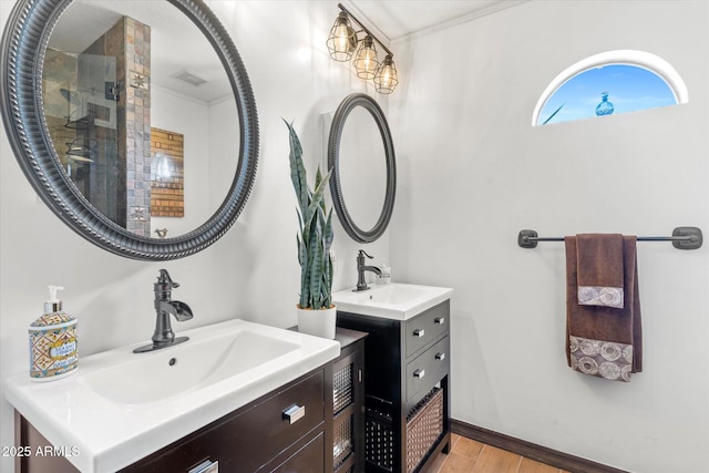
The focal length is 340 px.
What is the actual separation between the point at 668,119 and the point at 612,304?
0.92 metres

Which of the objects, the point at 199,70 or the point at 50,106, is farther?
the point at 199,70

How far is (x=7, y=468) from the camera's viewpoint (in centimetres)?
79

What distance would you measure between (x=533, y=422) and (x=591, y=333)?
2.12 feet

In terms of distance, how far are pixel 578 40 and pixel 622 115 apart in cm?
48

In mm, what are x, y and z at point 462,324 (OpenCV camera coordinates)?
(685, 555, 2152)

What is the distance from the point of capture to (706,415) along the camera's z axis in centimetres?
155

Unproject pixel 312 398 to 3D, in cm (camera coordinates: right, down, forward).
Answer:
(-12, 46, 96)

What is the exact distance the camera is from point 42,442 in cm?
68

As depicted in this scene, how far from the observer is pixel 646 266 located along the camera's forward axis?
166 cm

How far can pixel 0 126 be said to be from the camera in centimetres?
78

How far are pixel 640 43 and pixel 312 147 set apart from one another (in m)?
1.71

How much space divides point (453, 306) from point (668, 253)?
109 cm

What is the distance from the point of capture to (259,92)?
56.7 inches

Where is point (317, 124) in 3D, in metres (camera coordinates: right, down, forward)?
(-0.20, -0.59, 1.79)

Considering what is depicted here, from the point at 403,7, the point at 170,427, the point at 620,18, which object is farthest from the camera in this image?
the point at 403,7

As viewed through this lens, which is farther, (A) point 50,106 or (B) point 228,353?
(B) point 228,353

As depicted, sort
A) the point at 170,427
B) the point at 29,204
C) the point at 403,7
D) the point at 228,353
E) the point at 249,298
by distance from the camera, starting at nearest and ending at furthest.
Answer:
1. the point at 170,427
2. the point at 29,204
3. the point at 228,353
4. the point at 249,298
5. the point at 403,7

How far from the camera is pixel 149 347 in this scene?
98 centimetres

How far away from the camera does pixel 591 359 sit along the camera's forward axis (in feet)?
5.51

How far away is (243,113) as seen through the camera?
1306 mm

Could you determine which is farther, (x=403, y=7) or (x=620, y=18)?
(x=403, y=7)

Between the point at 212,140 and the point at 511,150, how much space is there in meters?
1.64
